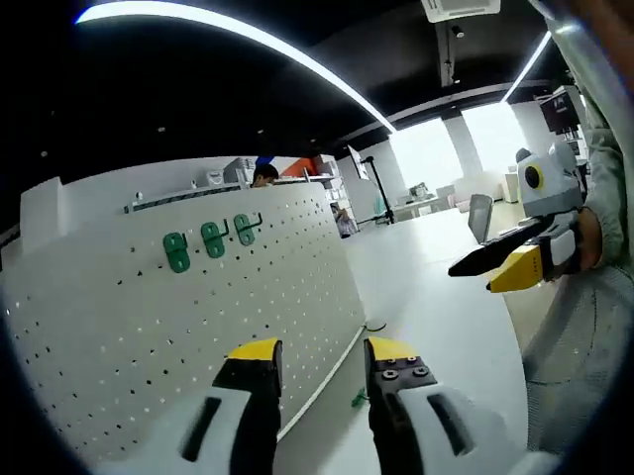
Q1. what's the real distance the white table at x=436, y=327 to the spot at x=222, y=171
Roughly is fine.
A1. 9 feet

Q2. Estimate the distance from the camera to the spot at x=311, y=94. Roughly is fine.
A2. 9 feet

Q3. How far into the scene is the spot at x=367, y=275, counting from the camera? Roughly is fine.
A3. 3 feet

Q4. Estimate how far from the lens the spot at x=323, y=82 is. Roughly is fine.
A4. 8 feet

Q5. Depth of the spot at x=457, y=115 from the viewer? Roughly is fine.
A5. 13 feet

